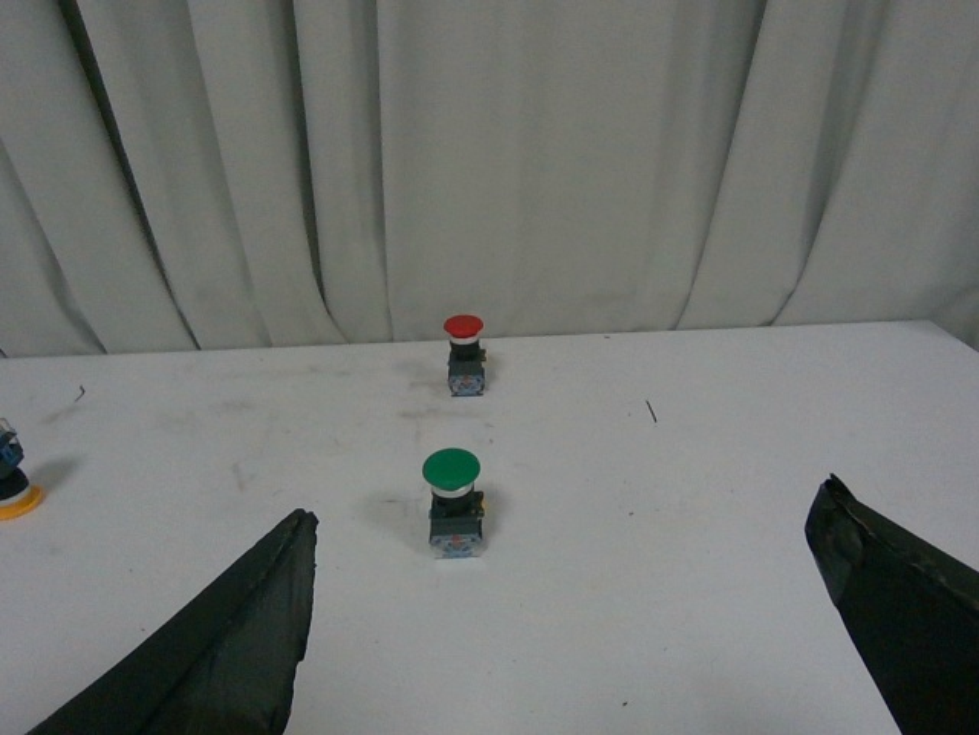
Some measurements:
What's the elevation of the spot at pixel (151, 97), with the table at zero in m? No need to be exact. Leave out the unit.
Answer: 0.28
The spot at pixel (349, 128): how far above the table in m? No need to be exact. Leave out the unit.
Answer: 0.24
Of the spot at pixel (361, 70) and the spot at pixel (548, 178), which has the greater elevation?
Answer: spot at pixel (361, 70)
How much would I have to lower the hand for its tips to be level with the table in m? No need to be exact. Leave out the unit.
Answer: 0.27
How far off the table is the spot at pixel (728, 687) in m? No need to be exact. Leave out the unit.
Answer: 0.00
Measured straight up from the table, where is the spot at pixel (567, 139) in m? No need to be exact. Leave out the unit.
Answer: 0.23
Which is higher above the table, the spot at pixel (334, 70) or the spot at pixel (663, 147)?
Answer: spot at pixel (334, 70)
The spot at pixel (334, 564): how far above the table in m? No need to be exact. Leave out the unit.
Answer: 0.00
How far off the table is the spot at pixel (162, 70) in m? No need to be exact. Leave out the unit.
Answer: 0.30
